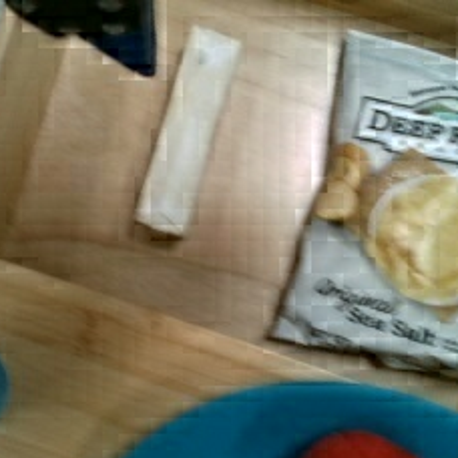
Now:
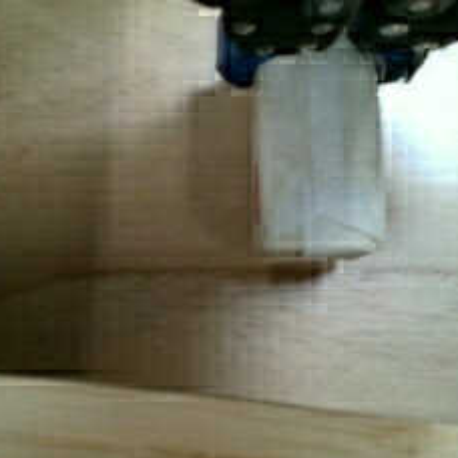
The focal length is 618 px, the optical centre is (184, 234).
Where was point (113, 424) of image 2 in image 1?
[59, 293]
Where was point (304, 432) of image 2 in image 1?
[121, 309]
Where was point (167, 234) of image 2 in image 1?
[118, 225]
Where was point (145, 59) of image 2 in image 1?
[127, 132]
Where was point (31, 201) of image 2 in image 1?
[53, 193]
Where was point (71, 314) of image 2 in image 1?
[60, 254]
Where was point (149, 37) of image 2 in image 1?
[132, 121]
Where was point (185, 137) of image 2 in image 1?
[138, 177]
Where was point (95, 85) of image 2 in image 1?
[98, 140]
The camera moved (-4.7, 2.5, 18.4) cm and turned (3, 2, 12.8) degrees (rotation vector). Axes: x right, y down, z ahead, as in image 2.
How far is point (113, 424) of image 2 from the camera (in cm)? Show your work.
In image 1: (59, 293)
Lens distortion: small
Without the rotation = (59, 293) rotated by (-3, -2, -12.8) degrees = (56, 355)
Disparity in y = 355 - 424 = -69 px
Pixels from centre = 355 - 234 = 121 px
Depth = (focal length * move down - pixels from centre * move ahead) / disparity = (618 * 2.5 - 121 * 18.4) / (-69) = (1545 - 2226.4) / (-69) = -681.4 / (-69) = 9.9 cm
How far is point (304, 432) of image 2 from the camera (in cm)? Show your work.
In image 1: (121, 309)
Lens distortion: small
Without the rotation = (121, 309) rotated by (-3, -2, -12.8) degrees = (121, 357)
Disparity in x = 121 - 304 = -183 px
Pixels from centre = 121 - 184 = -63 px
Depth = (focal length * move right - pixels from centre * move ahead) / disparity = (618 * (-4.7) - (-63) * 18.4) / (-183) = (-2904.6 - (-1159.2)) / (-183) = -1745.4 / (-183) = 9.5 cm
